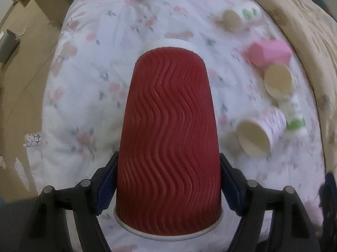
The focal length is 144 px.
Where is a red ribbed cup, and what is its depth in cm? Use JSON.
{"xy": [169, 135], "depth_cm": 7.4}
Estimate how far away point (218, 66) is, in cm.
22.3
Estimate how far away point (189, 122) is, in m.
0.078
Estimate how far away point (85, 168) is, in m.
0.169
